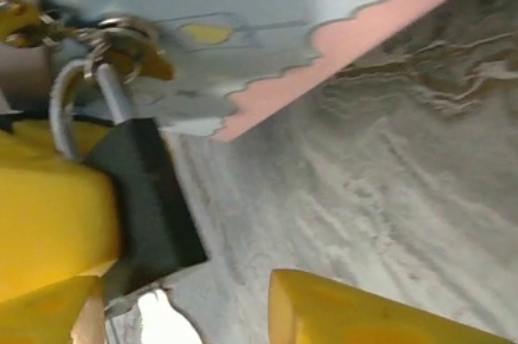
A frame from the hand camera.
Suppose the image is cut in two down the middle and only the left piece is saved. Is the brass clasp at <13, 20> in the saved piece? yes
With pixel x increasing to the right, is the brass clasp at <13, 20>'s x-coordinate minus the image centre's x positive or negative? negative
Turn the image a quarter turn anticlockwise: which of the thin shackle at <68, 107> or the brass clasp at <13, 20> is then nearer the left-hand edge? the brass clasp
